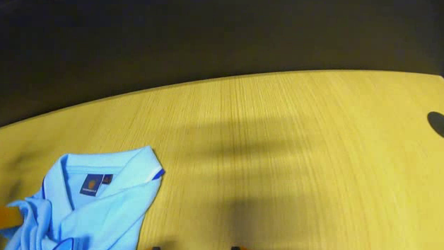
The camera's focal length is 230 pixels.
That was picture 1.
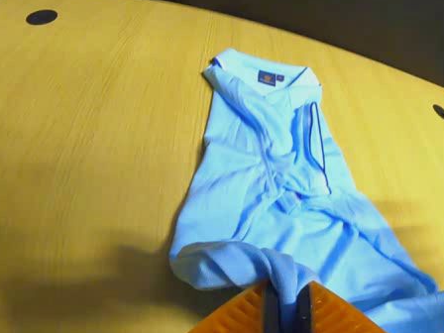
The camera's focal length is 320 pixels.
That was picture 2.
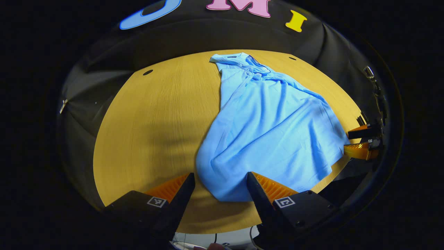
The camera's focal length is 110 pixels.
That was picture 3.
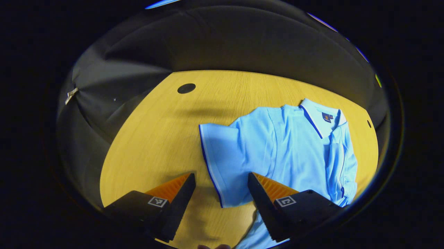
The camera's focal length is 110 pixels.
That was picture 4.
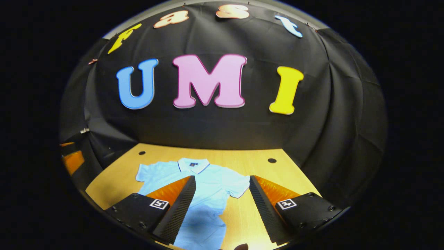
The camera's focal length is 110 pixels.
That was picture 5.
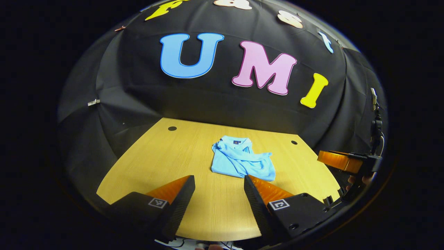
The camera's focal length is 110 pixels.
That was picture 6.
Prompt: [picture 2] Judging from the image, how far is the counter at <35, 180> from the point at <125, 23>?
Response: 341 mm

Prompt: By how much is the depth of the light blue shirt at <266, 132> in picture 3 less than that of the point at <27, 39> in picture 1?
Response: 40 mm

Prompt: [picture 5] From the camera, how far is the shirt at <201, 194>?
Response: 344 mm

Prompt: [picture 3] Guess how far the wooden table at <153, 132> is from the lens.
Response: 189 mm

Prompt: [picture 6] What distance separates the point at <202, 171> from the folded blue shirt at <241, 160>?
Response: 170 mm

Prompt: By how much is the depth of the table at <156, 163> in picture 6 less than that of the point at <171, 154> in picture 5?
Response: 250 mm

